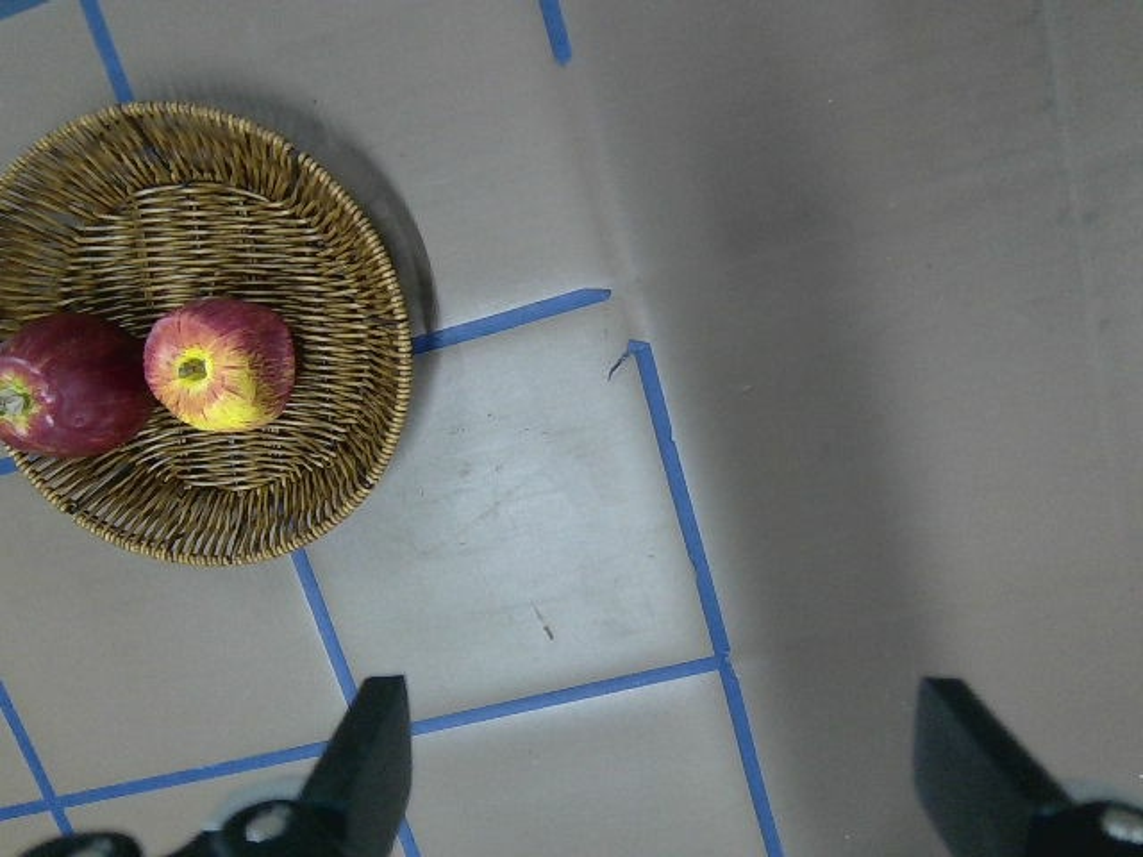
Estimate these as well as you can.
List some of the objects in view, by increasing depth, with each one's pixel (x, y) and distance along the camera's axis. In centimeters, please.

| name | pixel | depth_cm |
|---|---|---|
| red yellow apple | [225, 365] | 42.1 |
| brown wicker basket | [129, 215] | 45.6 |

